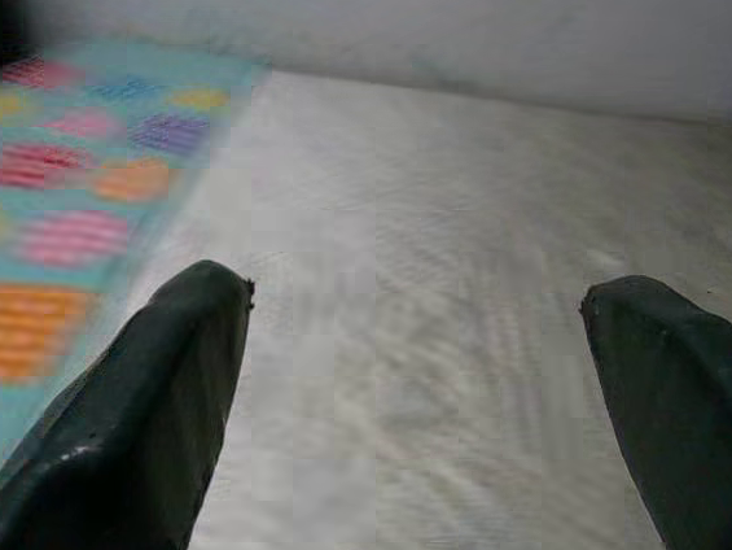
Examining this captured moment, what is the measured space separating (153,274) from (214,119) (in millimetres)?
465

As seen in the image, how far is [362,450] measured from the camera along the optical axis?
498 millimetres

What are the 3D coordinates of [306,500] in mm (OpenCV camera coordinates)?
(-51, 192, 456)

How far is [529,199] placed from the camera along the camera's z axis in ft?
3.004

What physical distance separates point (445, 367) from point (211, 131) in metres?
0.653

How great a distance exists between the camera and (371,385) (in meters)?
0.559

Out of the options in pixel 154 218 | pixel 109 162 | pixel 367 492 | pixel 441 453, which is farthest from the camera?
pixel 109 162

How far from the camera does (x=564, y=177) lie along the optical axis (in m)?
1.001

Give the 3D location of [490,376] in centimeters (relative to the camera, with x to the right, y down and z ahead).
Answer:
(13.7, 11.2, 58.6)

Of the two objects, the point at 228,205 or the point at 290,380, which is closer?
the point at 290,380

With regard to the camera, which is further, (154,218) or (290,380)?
(154,218)

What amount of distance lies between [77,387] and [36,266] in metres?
0.690

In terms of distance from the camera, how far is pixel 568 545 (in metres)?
0.446

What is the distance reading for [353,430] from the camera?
1.690 feet

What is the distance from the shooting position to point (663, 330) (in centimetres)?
7.8

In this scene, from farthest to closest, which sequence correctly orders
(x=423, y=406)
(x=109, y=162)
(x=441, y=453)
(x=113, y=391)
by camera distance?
(x=109, y=162)
(x=423, y=406)
(x=441, y=453)
(x=113, y=391)

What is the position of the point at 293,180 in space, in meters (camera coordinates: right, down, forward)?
(-0.121, -0.156, 0.876)

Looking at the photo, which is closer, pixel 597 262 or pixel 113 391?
pixel 113 391

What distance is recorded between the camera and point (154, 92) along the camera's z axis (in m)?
1.084

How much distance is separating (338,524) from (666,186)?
92.6 centimetres

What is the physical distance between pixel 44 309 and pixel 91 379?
623mm

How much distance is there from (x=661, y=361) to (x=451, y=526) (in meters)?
0.422

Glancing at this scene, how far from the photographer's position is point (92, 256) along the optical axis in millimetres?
674
